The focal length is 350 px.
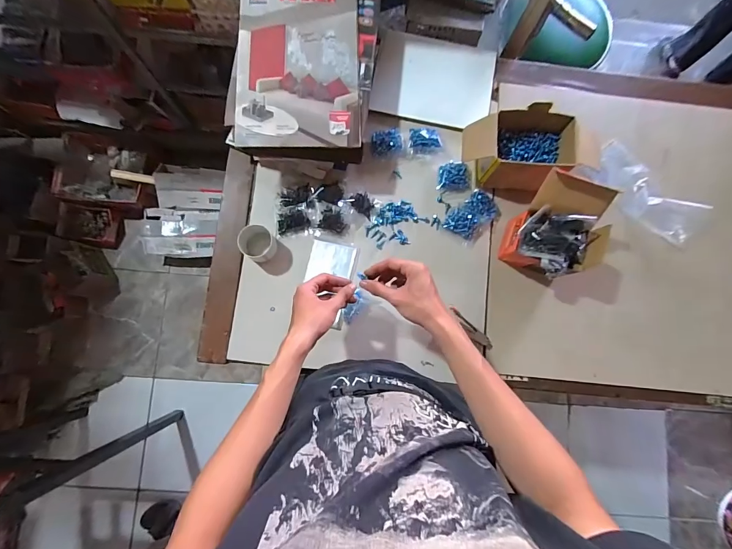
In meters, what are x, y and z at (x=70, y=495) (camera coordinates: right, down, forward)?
(-1.138, 0.851, 1.364)

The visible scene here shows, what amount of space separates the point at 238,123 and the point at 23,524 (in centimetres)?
175.6

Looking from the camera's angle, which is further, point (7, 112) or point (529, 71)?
point (7, 112)

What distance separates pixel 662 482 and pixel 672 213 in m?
1.26

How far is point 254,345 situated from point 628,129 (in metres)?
0.88

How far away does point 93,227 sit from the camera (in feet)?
4.66

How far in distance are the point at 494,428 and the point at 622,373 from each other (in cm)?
45.8

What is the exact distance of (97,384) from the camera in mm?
1341

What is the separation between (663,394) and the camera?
0.71 m

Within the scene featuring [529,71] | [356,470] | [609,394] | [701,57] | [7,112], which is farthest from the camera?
[701,57]

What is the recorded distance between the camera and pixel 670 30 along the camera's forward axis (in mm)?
1585

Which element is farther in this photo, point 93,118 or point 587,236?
point 93,118

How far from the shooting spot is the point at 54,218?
137.9 centimetres

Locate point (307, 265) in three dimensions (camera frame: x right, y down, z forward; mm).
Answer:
(-111, -18, 678)

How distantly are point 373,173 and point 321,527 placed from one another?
23.47 inches

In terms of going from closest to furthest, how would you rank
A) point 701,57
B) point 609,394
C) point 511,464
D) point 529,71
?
point 511,464 → point 609,394 → point 529,71 → point 701,57

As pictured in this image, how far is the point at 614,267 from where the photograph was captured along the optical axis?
0.71 meters

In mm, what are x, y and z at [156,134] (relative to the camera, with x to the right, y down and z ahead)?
(-762, -510, 1285)

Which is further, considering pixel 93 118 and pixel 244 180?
pixel 93 118

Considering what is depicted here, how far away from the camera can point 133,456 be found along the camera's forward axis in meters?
1.33

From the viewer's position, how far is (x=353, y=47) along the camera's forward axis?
628mm

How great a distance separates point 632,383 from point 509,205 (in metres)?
0.42

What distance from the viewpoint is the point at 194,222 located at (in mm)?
1385
